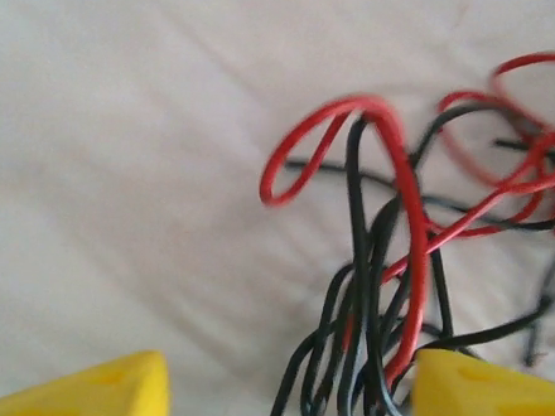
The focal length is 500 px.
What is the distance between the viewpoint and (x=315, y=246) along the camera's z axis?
161 millimetres

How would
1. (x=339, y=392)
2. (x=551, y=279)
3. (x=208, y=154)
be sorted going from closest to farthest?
(x=339, y=392) < (x=208, y=154) < (x=551, y=279)

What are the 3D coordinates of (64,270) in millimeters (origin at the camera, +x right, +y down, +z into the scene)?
(-60, 18, 140)

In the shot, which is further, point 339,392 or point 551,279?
point 551,279

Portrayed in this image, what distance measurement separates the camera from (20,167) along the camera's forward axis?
143 millimetres

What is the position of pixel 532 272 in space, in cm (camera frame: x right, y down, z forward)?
(9.3, 2.4, 18.0)

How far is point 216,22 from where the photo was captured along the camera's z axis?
6.60 inches

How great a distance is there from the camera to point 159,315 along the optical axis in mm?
144

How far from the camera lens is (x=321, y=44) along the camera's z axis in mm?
177

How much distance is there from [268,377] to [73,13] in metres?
0.129

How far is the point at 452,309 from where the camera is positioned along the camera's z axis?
0.553 feet

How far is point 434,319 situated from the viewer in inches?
6.53

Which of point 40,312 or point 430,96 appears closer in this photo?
point 40,312

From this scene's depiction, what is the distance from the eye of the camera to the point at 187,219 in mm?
152

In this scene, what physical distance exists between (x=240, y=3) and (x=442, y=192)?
9.8 centimetres

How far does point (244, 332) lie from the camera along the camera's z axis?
15.0 centimetres

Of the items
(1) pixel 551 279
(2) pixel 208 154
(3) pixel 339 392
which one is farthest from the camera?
(1) pixel 551 279

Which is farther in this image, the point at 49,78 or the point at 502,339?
the point at 502,339

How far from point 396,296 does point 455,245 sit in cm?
3.9

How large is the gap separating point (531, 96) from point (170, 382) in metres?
0.172

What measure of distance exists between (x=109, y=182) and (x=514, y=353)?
5.75 inches

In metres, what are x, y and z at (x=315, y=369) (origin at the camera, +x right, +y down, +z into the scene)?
(0.012, 0.048, 0.149)

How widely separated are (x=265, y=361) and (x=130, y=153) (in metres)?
0.075
